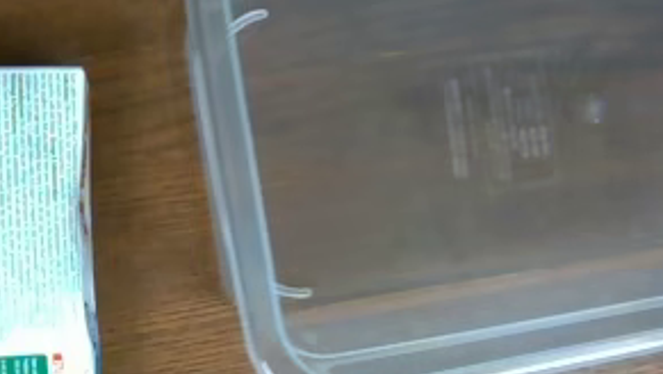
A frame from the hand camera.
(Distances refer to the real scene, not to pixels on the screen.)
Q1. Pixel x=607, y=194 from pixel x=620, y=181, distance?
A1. About 8 mm

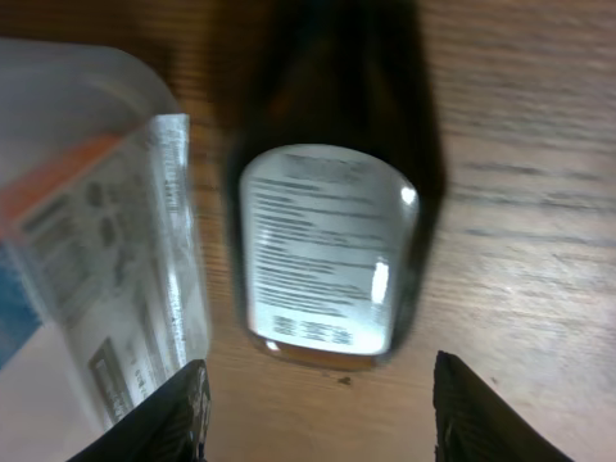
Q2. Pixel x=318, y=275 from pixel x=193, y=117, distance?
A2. About 59 mm

